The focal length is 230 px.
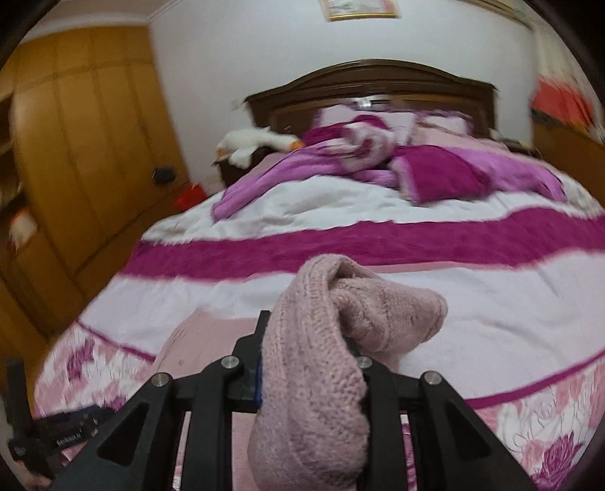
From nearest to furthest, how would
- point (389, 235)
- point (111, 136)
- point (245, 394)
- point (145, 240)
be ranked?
1. point (245, 394)
2. point (389, 235)
3. point (145, 240)
4. point (111, 136)

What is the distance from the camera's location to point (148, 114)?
1572 millimetres

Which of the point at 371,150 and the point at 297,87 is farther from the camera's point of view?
the point at 297,87

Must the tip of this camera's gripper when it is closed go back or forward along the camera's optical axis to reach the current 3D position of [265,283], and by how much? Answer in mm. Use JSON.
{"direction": "forward", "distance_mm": 241}

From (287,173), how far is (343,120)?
1.118 meters

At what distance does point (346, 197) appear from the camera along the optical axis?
1.819 ft

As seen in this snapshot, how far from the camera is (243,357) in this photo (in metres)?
0.086

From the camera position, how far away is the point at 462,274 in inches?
10.82

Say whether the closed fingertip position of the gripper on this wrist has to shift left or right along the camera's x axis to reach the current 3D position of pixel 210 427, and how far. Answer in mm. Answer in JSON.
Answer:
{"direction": "left", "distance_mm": 23}

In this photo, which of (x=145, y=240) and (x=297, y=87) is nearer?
(x=145, y=240)

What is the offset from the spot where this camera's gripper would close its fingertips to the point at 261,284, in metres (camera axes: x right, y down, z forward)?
(-0.051, 0.008, 0.242)

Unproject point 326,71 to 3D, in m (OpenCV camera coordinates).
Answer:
(0.259, -1.406, 1.322)

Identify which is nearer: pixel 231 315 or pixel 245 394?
pixel 245 394

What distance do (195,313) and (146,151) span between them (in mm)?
2077

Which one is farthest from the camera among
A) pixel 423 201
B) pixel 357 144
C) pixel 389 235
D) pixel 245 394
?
pixel 357 144

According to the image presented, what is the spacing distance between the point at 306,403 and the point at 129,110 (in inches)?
93.61

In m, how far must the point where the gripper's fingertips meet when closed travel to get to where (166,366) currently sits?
0.230

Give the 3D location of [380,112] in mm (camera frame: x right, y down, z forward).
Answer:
(620, -1021, 1314)

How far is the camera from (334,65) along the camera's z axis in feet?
4.180

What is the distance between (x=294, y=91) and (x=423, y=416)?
1967mm

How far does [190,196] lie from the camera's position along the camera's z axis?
2.163 m

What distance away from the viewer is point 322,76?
1.355 meters

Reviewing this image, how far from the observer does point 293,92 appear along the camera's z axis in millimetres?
1486

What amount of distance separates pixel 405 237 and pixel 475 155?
41.5 centimetres

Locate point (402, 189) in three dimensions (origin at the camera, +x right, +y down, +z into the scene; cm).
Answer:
(28.8, -17.8, 54.1)

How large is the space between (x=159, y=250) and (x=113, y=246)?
4.264 feet

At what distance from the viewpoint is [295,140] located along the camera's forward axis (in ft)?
4.880
